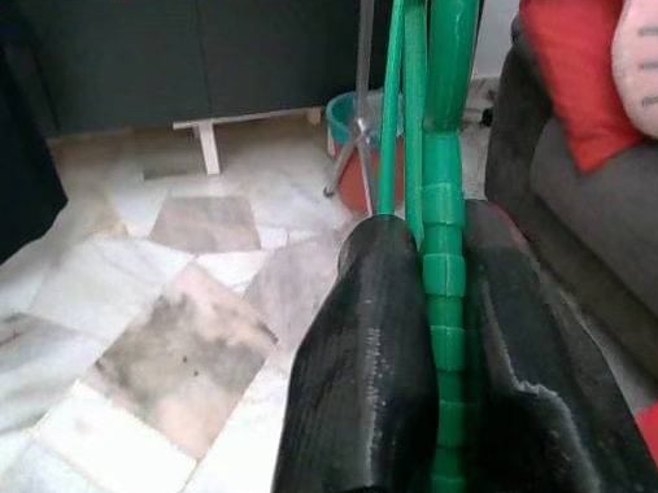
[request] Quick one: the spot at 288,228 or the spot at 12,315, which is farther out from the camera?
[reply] the spot at 288,228
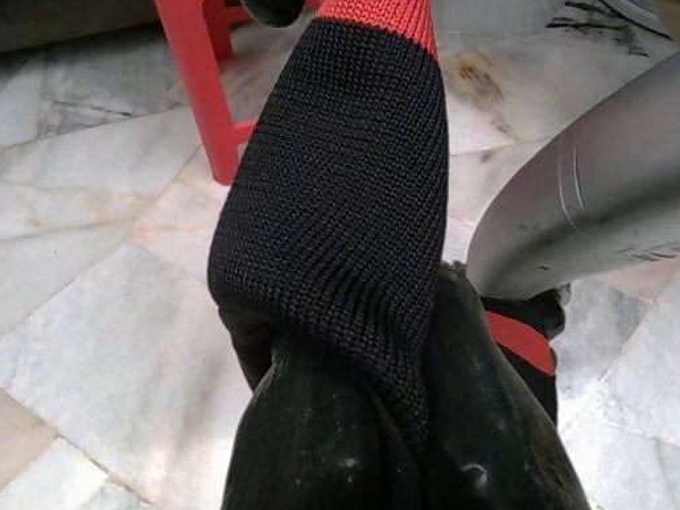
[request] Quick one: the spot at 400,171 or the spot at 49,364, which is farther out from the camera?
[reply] the spot at 49,364
